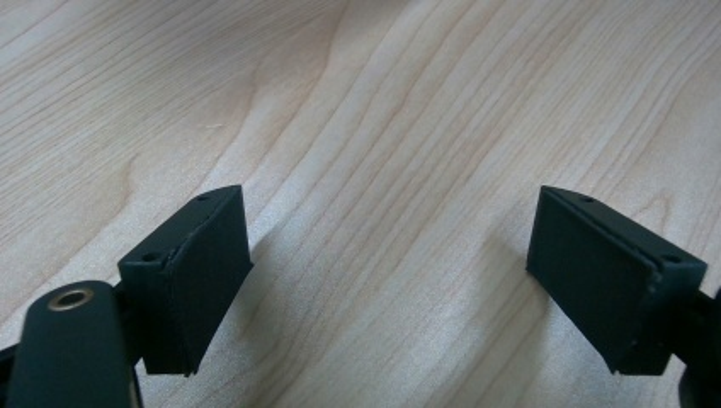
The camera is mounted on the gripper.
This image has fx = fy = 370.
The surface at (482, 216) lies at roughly eleven centimetres from the camera.
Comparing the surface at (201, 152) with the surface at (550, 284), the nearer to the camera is the surface at (550, 284).
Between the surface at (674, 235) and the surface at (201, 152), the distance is fifteen centimetres.
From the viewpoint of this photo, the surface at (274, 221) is eleven centimetres away.
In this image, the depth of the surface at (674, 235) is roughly eleven centimetres.
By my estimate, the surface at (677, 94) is thirteen centimetres from the camera.
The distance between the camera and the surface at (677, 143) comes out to twelve centimetres.
